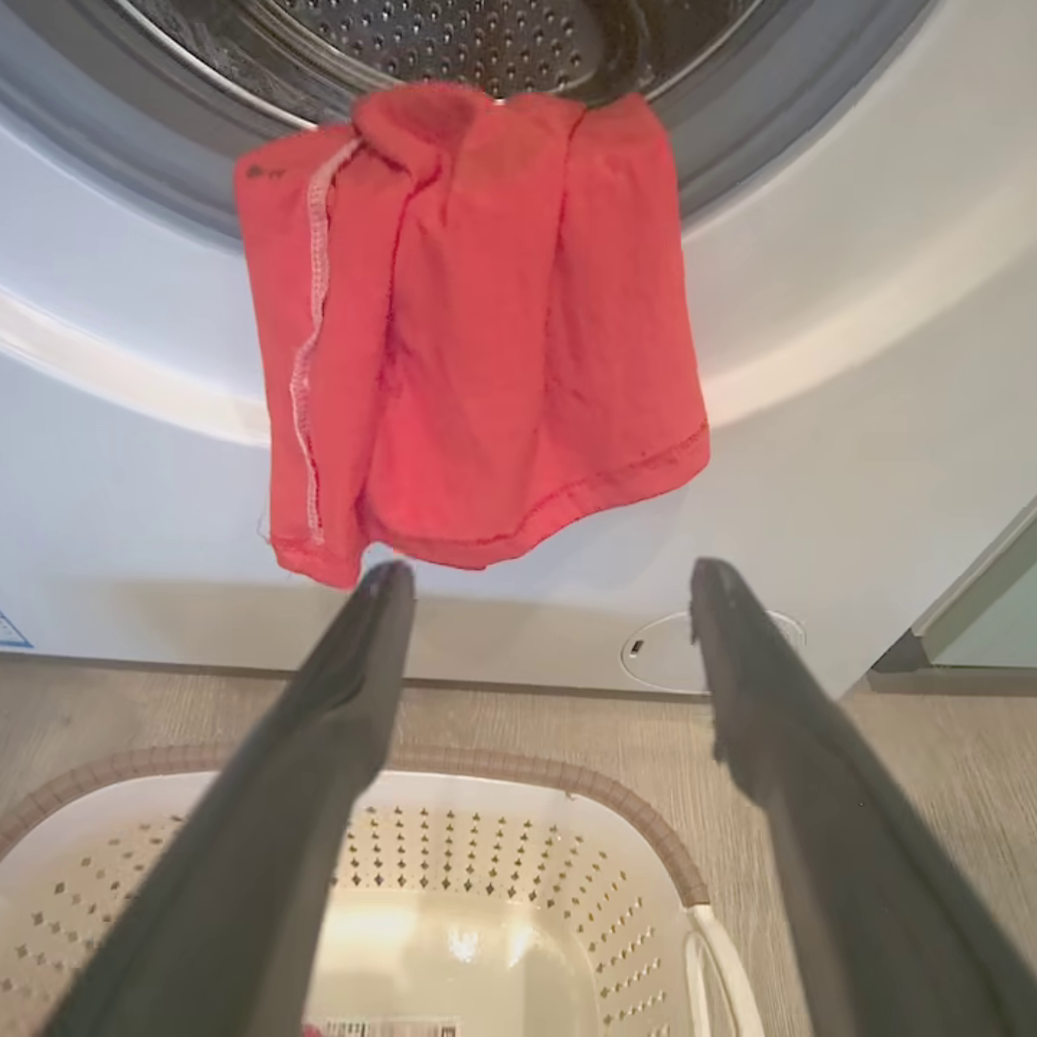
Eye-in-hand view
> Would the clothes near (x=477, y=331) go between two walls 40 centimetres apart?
yes
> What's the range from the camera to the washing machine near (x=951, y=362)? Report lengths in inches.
About 10.5 inches.
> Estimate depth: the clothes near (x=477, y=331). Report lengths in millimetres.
Around 243 millimetres.
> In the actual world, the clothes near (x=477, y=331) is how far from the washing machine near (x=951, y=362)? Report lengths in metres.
Around 0.177 metres, point to point.
